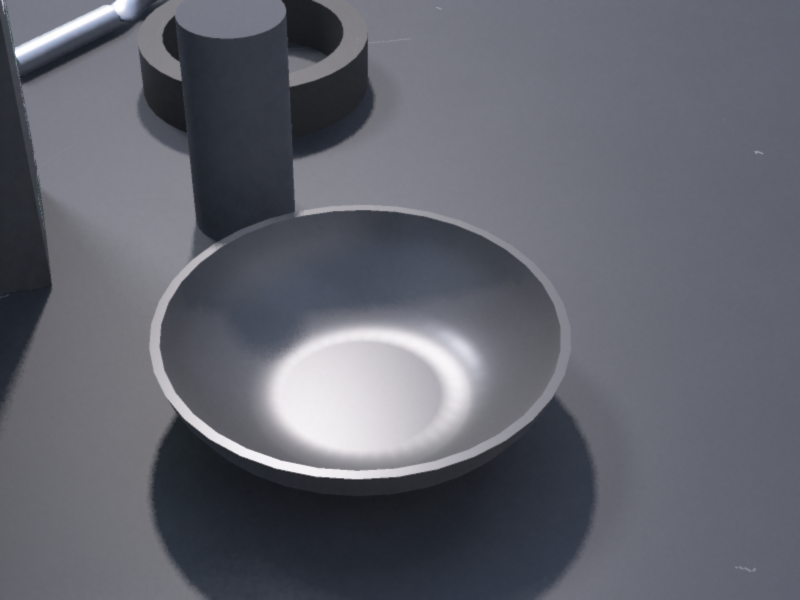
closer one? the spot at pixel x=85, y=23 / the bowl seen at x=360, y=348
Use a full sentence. Between the spot at pixel x=85, y=23 and the bowl seen at x=360, y=348, the lens is nearest to the bowl seen at x=360, y=348.
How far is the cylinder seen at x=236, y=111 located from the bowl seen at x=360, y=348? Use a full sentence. The straight-line distance between the cylinder seen at x=236, y=111 and the bowl seen at x=360, y=348 is 0.091 metres.
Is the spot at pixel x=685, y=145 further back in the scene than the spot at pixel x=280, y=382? Yep.
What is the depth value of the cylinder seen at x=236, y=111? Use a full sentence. The distance between the lens and the cylinder seen at x=236, y=111 is 0.459 metres.
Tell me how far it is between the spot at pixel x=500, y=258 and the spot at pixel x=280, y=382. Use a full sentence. In the real scene, the spot at pixel x=500, y=258 and the spot at pixel x=280, y=382 are separated by 0.082 metres, point to point.
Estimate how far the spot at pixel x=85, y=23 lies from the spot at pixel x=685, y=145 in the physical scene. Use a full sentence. Between the spot at pixel x=685, y=145 and the spot at pixel x=85, y=23, the distance is 0.268 metres.
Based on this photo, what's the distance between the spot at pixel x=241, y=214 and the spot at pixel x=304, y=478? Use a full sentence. As the crow flies, the spot at pixel x=241, y=214 to the spot at pixel x=304, y=478 is 0.148 metres.
